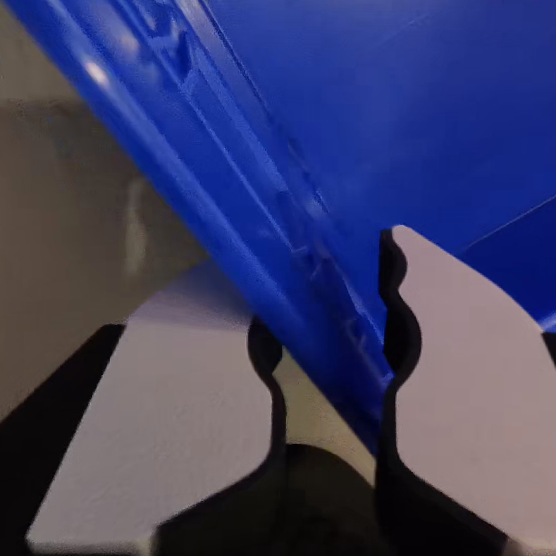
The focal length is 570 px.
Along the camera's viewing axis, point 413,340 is 9.3 cm out.
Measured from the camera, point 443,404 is 7.9 cm away.
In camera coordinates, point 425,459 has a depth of 7.1 cm.
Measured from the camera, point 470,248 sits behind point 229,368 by 13.0 cm.
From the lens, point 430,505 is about 6.7 cm away.
